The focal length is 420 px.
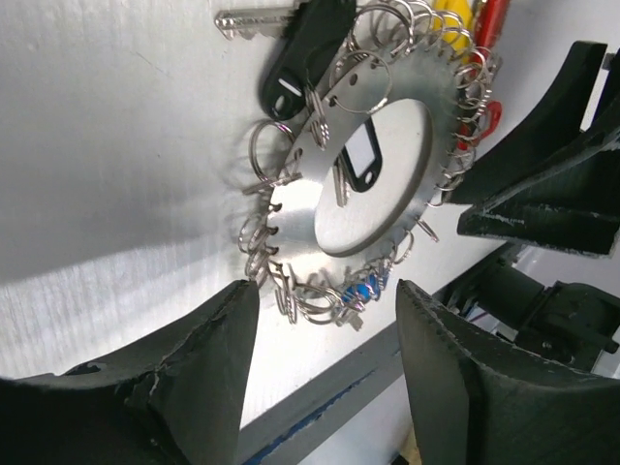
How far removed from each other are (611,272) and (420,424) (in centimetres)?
72.1

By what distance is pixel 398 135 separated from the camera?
0.228 meters

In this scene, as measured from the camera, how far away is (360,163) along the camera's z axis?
0.209 meters

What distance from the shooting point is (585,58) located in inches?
9.21

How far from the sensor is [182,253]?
6.50 inches

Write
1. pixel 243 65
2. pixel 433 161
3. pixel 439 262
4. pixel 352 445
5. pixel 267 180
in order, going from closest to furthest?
pixel 243 65
pixel 267 180
pixel 433 161
pixel 439 262
pixel 352 445

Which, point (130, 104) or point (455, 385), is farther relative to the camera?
point (130, 104)

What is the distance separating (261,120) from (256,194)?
0.099 feet

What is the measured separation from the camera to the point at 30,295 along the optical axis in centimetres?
13.1

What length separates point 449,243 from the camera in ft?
1.232

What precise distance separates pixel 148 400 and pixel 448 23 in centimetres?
20.5

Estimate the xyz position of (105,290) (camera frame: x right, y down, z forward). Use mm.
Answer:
(-70, 20, 148)

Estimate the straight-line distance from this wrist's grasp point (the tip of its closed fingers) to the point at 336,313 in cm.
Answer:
12.6

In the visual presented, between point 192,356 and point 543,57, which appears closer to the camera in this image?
point 192,356

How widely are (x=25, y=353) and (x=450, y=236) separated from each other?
0.316 m

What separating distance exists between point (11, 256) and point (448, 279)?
378 mm

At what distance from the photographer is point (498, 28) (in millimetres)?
238

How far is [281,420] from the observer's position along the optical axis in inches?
12.13

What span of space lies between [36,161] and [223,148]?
0.059 meters

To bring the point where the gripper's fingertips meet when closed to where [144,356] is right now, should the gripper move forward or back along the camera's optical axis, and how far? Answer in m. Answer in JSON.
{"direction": "back", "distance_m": 0.067}

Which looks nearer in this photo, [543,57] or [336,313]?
[336,313]

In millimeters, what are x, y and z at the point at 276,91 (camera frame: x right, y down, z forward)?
(-12, -50, 150)

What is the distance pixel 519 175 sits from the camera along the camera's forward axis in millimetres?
253

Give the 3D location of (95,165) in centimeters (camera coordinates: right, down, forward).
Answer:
(-6.2, -2.0, 12.6)

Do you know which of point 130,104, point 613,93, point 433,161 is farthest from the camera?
point 433,161

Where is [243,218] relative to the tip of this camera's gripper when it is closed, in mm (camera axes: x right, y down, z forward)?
(-32, -24, 29)

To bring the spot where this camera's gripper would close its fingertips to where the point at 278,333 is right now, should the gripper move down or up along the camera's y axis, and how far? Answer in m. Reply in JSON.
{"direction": "down", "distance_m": 0.040}
